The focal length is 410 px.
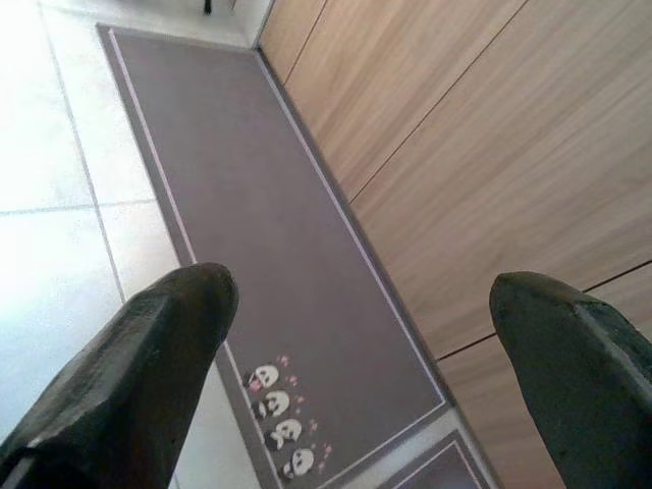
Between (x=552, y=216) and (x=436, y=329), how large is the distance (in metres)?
0.35

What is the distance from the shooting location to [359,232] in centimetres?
102.1

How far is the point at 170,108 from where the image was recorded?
990 millimetres

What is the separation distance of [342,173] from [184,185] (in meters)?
0.38

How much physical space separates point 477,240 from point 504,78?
27.9 centimetres

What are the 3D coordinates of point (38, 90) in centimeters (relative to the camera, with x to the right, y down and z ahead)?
(-60.8, -31.7, 86.5)

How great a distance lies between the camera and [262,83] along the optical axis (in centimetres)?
121.5

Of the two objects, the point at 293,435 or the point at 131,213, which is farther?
the point at 131,213

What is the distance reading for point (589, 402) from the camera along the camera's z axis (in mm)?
66

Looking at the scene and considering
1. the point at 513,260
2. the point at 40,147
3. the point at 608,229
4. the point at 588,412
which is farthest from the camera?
the point at 40,147

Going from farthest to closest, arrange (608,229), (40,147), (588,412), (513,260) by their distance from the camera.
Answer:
(40,147), (513,260), (608,229), (588,412)

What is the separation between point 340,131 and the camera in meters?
1.03

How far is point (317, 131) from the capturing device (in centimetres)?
111.3

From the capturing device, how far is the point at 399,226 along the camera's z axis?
35.95 inches

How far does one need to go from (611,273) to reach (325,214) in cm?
61.9

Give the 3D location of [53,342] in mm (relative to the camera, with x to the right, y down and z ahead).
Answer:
(-425, 159, 638)

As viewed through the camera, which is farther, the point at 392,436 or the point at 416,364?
the point at 416,364

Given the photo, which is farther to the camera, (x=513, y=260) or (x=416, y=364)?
(x=416, y=364)

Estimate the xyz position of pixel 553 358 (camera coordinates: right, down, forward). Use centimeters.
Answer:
(4.2, 2.2, 7.6)

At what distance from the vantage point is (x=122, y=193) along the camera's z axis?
0.84 metres

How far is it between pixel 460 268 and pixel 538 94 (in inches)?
13.12

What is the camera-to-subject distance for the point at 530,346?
0.08m

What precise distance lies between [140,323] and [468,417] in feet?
3.04
